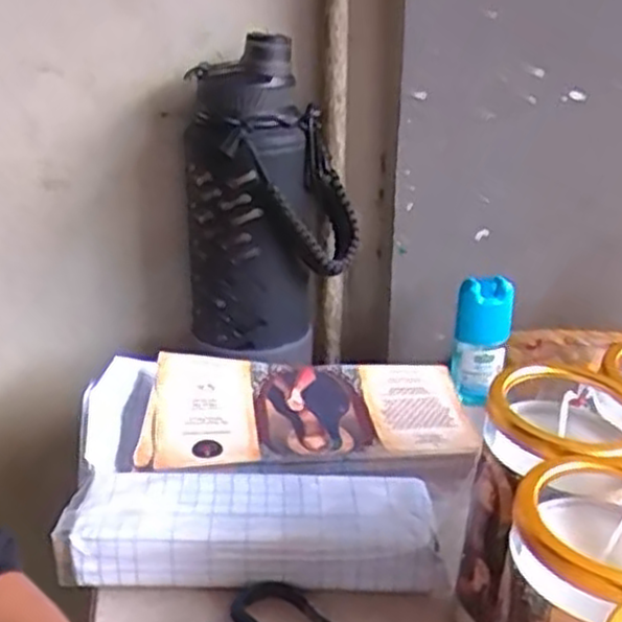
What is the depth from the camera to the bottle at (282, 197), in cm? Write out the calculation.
Edge pixels: (265, 33), (280, 361)
True size across the line of sight ≈ 24.0 cm
Size in the image = √((280 − 265)² + (361 − 33)²) = 328 px
Focal length ≈ 790 px
Depth = focal length × true size / size in the image = 790 × 24.0 / 328 = 57.8 cm
